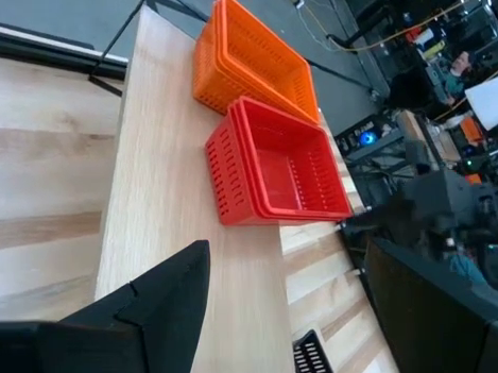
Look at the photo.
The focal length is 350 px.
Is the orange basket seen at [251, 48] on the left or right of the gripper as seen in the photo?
Left.
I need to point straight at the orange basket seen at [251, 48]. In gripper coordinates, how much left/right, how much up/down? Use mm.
Left: 18 millimeters, up: 82 millimeters.
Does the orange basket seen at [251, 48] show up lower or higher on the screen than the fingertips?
Higher.
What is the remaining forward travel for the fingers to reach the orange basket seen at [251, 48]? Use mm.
Roughly 384 millimeters.
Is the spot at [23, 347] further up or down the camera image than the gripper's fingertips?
Down.
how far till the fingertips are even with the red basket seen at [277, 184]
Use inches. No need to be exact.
Roughly 11 inches.
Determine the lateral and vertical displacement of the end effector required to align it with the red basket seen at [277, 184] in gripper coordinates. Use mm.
Right: 14 millimeters, down: 72 millimeters.
